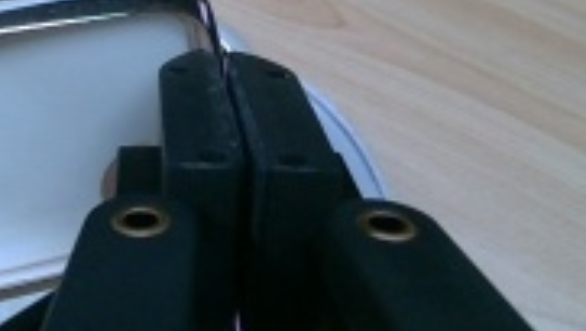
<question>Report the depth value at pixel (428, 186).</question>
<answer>About 0.266 meters.</answer>
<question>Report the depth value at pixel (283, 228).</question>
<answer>About 0.082 meters.</answer>
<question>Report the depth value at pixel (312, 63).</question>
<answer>About 0.285 meters.</answer>
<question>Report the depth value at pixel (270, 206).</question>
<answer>About 0.081 meters.</answer>
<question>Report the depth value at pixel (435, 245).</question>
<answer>About 0.076 meters.</answer>
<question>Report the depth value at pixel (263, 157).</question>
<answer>About 0.083 meters.</answer>
